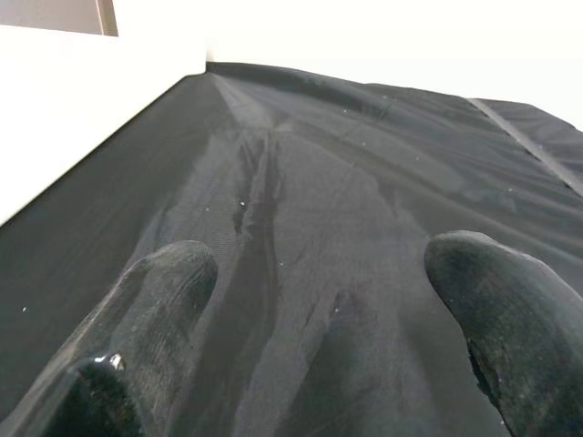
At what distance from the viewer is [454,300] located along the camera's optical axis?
0.09 m

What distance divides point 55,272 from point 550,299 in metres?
0.20

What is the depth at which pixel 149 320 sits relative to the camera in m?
0.07

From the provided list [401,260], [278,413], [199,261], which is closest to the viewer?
[199,261]

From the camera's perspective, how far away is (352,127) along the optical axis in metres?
0.40

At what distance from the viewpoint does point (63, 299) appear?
0.17 meters

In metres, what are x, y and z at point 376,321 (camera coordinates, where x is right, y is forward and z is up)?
(0.041, 0.177, -0.052)

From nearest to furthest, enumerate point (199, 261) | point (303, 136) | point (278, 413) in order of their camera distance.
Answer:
point (199, 261) → point (278, 413) → point (303, 136)

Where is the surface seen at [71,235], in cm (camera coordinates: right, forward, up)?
(-12.4, 20.7, -1.2)

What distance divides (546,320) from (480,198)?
10.38 inches

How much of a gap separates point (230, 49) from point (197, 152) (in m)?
0.32

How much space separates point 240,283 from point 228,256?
0.02 metres

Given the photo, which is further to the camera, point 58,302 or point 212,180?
point 212,180

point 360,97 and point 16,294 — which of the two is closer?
point 16,294

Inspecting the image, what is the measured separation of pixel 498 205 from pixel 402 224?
10.2 centimetres

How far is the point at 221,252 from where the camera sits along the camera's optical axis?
20.8cm

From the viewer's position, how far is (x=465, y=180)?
1.059ft

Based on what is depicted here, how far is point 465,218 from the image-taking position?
26.9 centimetres

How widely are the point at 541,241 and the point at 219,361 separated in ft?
0.79

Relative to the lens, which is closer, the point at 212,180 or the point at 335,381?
the point at 335,381

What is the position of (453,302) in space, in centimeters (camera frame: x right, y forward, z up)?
(3.9, 8.8, -2.1)

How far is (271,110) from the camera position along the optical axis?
416 mm

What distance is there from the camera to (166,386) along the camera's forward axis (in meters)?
0.07
